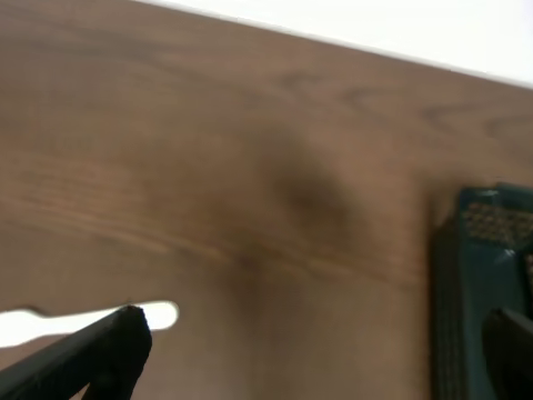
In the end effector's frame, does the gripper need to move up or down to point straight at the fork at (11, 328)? down
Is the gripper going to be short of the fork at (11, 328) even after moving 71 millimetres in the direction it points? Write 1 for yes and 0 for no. 1
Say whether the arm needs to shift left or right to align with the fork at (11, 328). left
